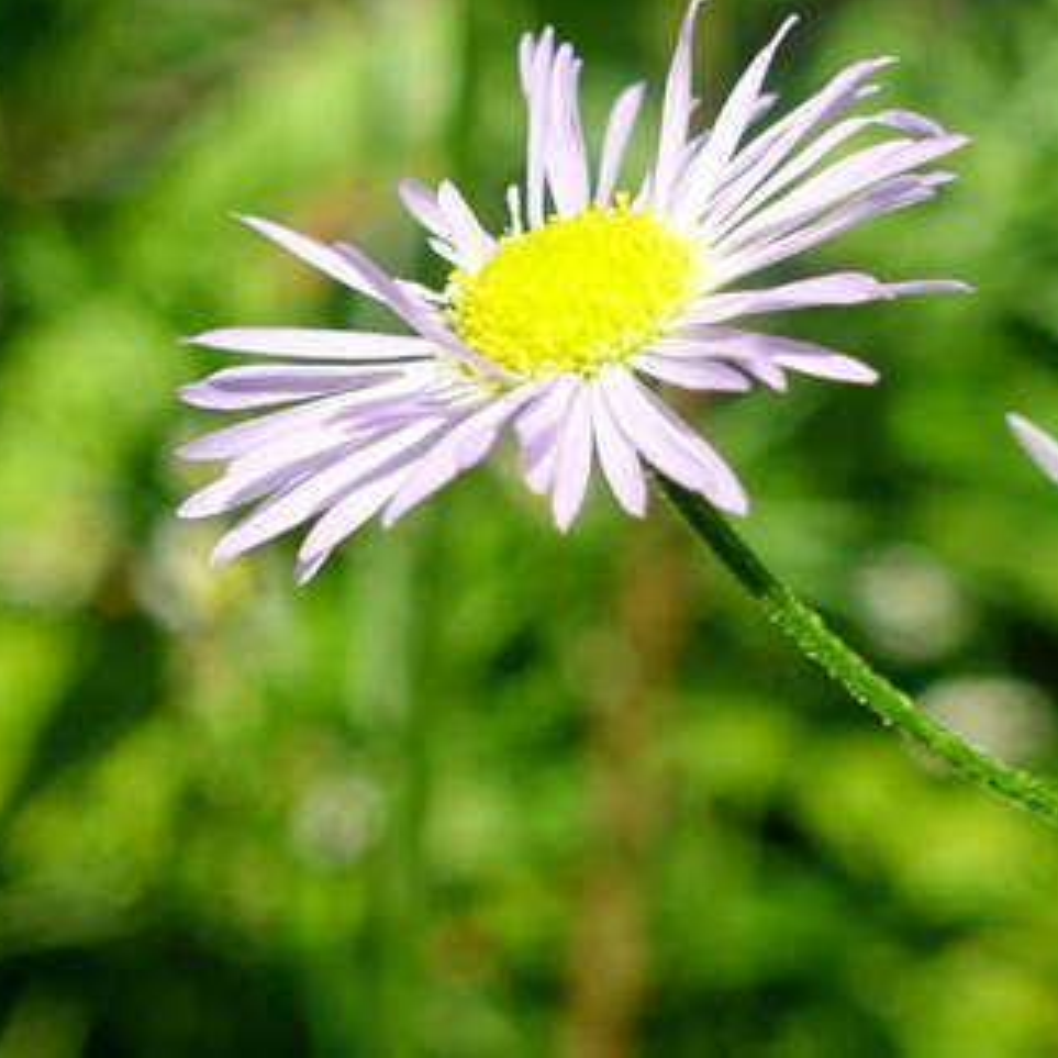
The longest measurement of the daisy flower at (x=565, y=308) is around 2.6 cm.
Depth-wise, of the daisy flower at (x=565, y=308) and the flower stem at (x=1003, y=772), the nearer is the flower stem.
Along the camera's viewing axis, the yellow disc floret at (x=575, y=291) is 11.3 cm out.
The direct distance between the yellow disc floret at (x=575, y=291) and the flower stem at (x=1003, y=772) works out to 2.7 cm.
